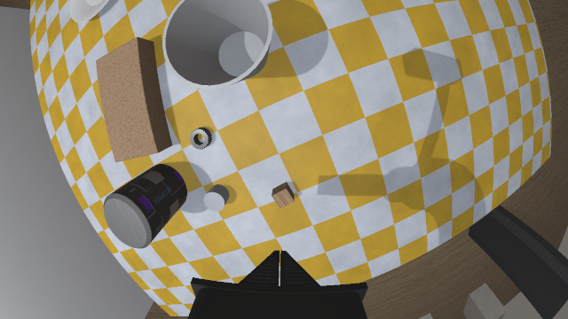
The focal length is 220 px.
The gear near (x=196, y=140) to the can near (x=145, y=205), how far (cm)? 10.7 cm.
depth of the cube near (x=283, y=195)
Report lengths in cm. 26.8 cm.
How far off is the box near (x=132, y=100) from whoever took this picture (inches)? 8.5 in.
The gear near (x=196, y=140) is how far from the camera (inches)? 10.4 in.
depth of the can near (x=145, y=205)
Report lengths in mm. 195 mm.
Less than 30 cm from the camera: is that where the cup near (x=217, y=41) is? Yes.
